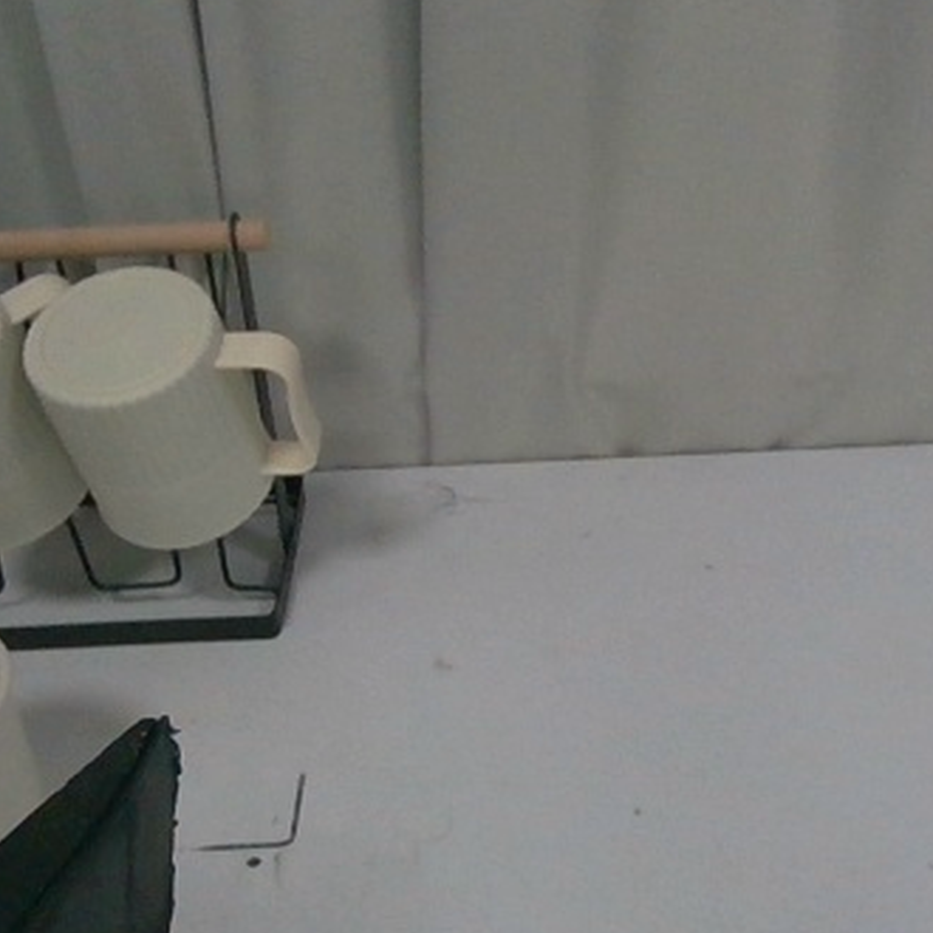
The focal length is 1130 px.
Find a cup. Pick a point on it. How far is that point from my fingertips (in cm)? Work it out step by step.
Where the fingertips would meet: at (587, 724), depth ≈ 10.0 cm
Cup: at (137, 371), depth ≈ 42.8 cm
Ahead = object depth − fingertip depth = 42.8 − 10.0 = 32.8 cm
Right of the fingertips ≈ -14.5 cm
Down from the fingertips ≈ -6.1 cm
Total distance = √(ahead² + right² + down²) = √(32.8² + (-14.5)² + (-6.1)²) = 36.4 cm
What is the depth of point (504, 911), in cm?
39.3
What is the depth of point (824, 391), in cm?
63.7
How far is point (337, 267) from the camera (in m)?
0.575
